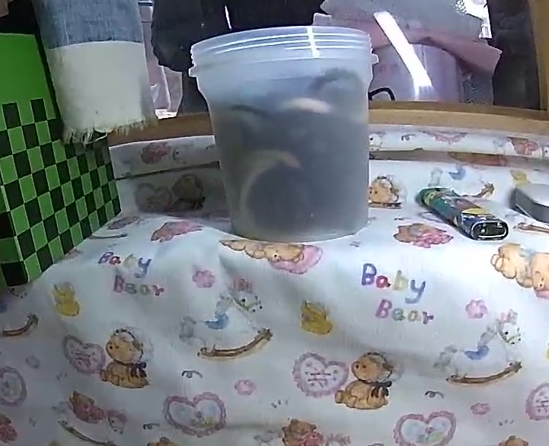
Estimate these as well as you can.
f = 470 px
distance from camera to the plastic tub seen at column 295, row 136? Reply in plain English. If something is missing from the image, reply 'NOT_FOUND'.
Approximately 0.219 m.

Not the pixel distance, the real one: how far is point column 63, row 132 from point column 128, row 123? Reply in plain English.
Roughly 0.037 m in a straight line.

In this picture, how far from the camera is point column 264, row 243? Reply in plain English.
It's roughly 0.225 m from the lens.

